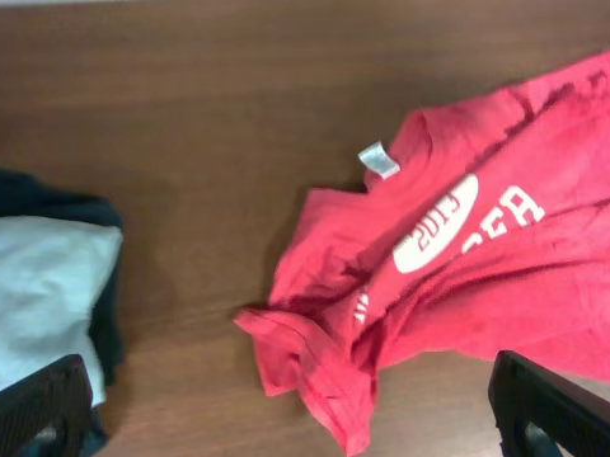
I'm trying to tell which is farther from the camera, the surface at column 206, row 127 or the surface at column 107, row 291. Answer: surface at column 206, row 127
